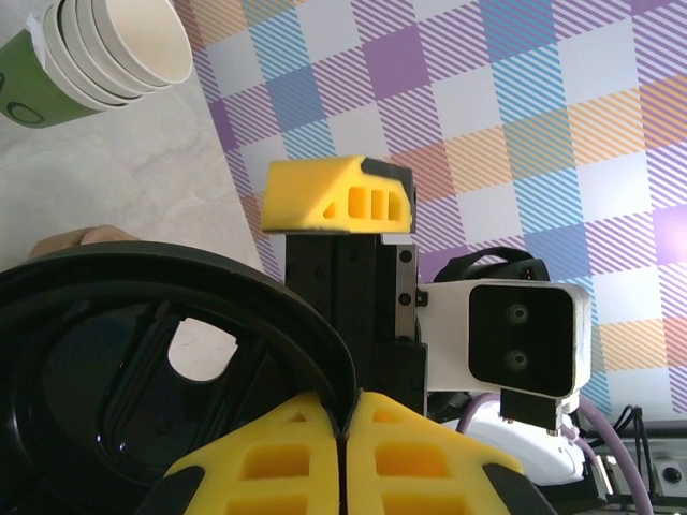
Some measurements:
Operator: nearer the camera? the lid at <129, 322> or the point at <545, 450>
Robot: lid at <129, 322>
Operator: What depth would a depth sensor at the camera report for the point at <291, 249> in cm?
Robot: 20.2
Operator: Taking depth into account, what's the distance between the point at <545, 450> and the lid at <129, 322> in cm?
Robot: 42.9
Operator: depth from camera for the point at <39, 57>
Measure in cm.
Robot: 31.7
Operator: For my depth test, please say which of the point at <616, 231> and the point at <442, 287> is the farther object.
Robot: point at <616, 231>
Operator: Can you tell how far the point at <198, 98> is from the camera in cm?
Robot: 65.4
Operator: What's the camera's distance to the point at <539, 324> in cm?
Robot: 15.9
